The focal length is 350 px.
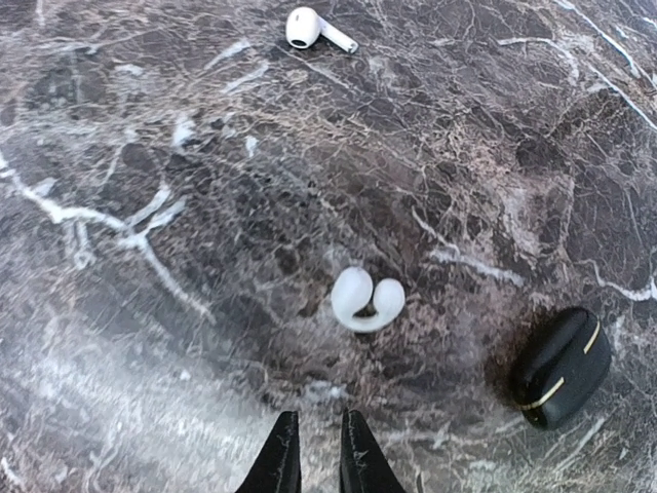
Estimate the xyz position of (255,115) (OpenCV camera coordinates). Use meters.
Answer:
(-0.026, -0.054, 0.135)

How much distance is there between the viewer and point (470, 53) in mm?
142

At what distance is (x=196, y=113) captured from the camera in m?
0.134

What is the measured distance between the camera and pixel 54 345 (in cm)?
12.5

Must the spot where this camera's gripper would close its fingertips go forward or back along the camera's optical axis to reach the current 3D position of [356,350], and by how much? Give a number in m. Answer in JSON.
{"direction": "forward", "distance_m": 0.038}

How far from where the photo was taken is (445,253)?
136 millimetres

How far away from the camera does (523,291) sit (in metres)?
0.136

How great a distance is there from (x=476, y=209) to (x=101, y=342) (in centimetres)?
16.9

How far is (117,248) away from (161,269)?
0.074 feet

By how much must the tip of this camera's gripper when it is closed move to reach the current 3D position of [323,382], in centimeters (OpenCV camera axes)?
(0.2, 0.1, 3.7)

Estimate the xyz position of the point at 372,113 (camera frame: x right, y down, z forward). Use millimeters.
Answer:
(22, -55, 137)

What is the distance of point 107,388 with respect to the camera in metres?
0.126

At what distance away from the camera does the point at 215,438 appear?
12.7cm

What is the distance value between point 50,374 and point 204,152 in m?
0.126

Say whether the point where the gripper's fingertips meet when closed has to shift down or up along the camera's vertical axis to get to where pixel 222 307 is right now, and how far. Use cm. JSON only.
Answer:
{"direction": "up", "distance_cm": 2.9}

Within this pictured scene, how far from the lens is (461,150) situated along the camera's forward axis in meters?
0.139

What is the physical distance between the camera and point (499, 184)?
13.9cm

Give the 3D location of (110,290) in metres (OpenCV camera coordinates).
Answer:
(-0.087, 0.018, 0.128)

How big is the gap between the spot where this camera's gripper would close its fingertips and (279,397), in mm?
40

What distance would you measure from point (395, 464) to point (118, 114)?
196mm

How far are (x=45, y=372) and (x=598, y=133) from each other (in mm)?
309

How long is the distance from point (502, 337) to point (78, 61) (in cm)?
24.2
